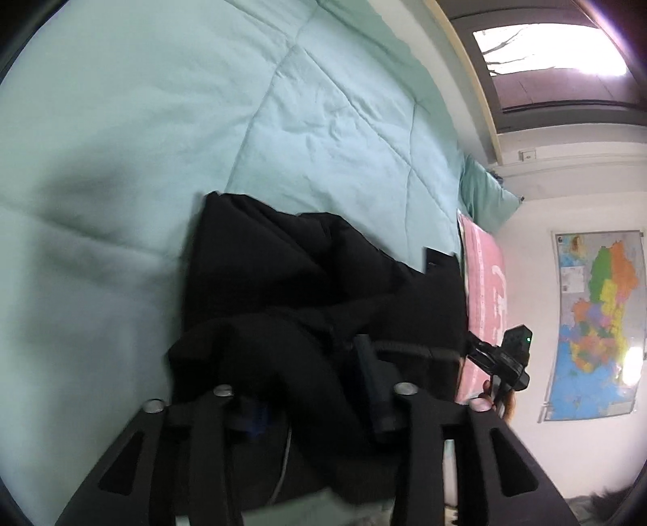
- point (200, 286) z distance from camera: 153 mm
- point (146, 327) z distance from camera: 130 mm
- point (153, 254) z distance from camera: 139 mm
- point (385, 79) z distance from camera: 395 mm
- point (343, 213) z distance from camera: 289 mm
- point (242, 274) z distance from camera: 174 mm
